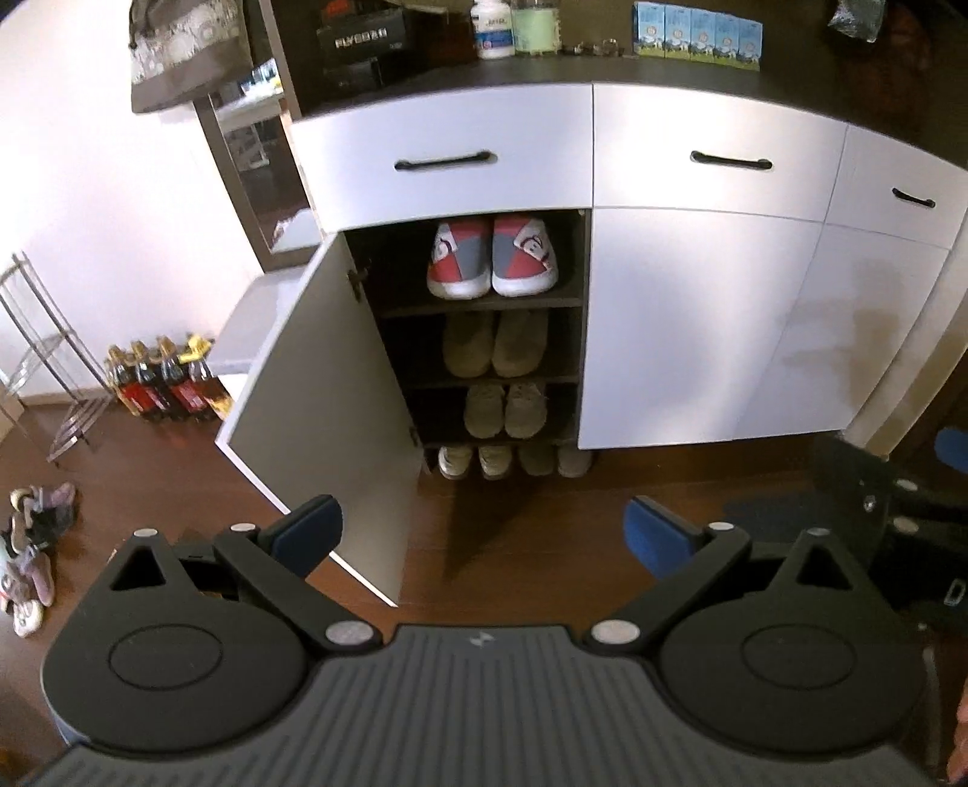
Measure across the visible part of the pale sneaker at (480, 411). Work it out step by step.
True span ≈ 9.0 cm
Opposite edges: (464, 411), (502, 411)
Span in the image = 502 - 464 = 38 px
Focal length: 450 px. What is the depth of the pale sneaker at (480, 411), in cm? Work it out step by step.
Distance = focal length · true span / span in the image = 450 · 9.0 / 38 = 106.6 cm
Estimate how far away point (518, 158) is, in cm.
55.5
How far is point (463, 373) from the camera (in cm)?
93.9
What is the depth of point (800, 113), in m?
0.421
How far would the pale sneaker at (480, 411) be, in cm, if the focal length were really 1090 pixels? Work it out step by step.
Distance = focal length · true span / span in the image = 1090 · 9.0 / 38 = 258.2 cm
